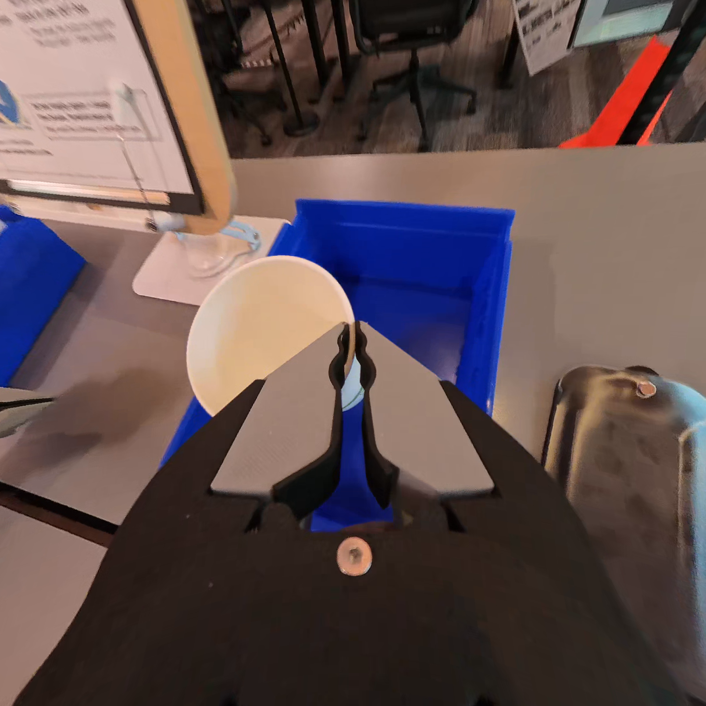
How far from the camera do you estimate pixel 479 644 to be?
0.134ft

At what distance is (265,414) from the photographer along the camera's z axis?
83mm

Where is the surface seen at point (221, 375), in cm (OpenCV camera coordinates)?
(-7.1, 1.2, 16.1)

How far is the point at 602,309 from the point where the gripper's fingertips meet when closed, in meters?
0.302

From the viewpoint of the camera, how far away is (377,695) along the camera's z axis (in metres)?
0.037

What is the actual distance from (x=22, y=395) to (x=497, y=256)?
44.9 centimetres

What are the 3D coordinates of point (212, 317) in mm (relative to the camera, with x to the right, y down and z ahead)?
(-76, -19, 160)

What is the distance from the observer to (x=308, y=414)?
8.3 centimetres

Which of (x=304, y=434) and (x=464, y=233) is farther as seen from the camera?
(x=464, y=233)

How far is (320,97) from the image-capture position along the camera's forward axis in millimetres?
2021

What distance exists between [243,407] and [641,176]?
53.3 cm

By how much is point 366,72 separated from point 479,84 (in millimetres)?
804

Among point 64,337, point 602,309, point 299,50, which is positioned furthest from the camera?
point 299,50

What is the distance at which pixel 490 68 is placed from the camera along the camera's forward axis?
1.837m

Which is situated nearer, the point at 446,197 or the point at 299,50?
the point at 446,197

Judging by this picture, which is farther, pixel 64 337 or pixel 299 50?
pixel 299 50

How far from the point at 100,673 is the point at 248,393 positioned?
0.060m

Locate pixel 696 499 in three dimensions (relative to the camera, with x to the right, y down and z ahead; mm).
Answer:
(257, 110, 222)

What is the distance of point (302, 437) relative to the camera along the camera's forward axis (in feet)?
0.249

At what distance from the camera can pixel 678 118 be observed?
142.6 cm

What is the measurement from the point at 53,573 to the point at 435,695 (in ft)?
1.444

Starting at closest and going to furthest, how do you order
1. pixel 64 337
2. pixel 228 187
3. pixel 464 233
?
pixel 228 187, pixel 464 233, pixel 64 337

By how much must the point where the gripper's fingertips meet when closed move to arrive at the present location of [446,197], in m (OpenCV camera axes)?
(0.131, -0.203, 0.260)

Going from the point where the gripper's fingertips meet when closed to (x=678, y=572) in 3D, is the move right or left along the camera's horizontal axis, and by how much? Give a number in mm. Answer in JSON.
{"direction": "right", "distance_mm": 230}

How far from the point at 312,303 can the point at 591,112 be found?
219.7cm

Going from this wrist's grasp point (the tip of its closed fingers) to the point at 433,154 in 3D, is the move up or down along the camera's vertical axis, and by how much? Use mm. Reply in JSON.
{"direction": "up", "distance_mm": 291}

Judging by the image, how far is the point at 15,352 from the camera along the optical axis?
0.416m
